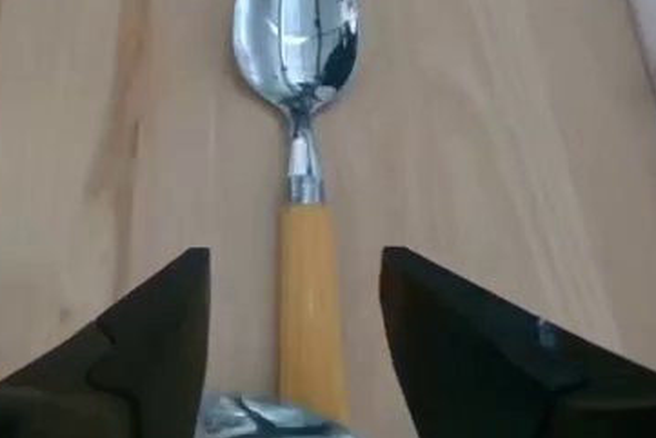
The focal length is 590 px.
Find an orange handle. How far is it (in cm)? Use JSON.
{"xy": [313, 389], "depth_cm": 14.0}
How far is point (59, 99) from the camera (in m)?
0.18
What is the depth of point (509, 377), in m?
0.06
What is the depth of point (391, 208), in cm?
17.2
